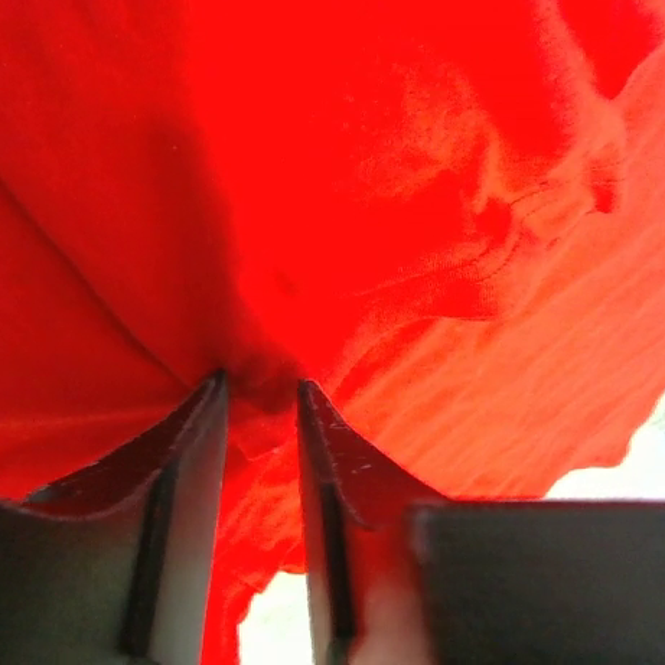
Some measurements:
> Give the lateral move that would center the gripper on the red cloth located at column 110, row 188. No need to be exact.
left by 3 cm
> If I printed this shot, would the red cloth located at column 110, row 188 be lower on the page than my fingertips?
no
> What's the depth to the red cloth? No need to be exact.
10 cm
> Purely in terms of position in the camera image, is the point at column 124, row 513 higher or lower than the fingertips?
lower
